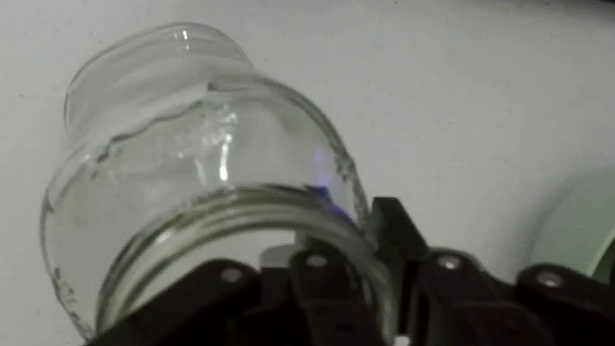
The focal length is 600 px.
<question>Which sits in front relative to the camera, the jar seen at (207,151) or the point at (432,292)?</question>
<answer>The point at (432,292).</answer>
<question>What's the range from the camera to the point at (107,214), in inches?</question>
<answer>6.5 in.</answer>
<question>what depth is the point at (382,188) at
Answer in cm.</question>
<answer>30.6 cm.</answer>
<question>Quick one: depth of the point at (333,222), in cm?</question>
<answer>15.1 cm.</answer>
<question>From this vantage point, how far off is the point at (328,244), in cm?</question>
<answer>14.3 cm.</answer>
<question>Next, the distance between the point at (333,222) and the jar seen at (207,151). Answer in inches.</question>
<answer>1.6 in.</answer>
